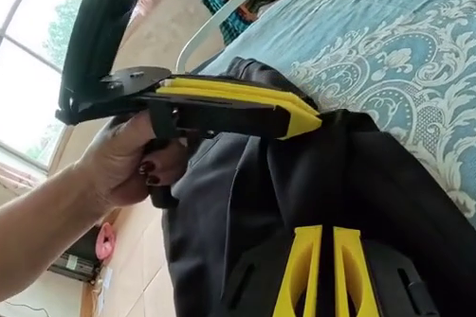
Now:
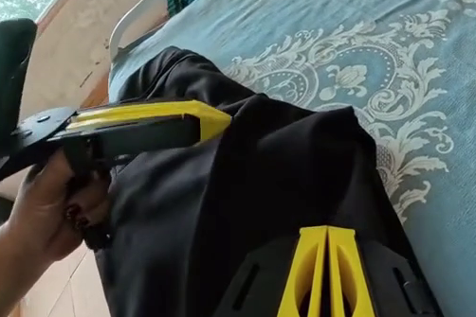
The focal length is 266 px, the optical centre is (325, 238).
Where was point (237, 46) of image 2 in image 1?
[294, 54]
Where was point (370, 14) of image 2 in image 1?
[408, 8]
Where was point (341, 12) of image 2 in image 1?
[383, 11]
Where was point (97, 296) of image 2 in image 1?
[168, 307]
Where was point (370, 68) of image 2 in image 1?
[414, 49]
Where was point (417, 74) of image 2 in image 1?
[456, 46]
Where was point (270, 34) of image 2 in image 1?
[323, 39]
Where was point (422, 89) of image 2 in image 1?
[462, 57]
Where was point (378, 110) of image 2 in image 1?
[425, 79]
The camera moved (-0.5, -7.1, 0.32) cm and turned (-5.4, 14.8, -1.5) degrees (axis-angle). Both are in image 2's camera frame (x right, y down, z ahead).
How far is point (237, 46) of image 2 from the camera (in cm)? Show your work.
In image 1: (294, 54)
Lens distortion: too large to triangulate
Depth by eye ≈ 39.5 cm
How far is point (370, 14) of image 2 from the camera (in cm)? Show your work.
In image 1: (408, 8)
Lens distortion: too large to triangulate
Depth by eye ≈ 32.1 cm
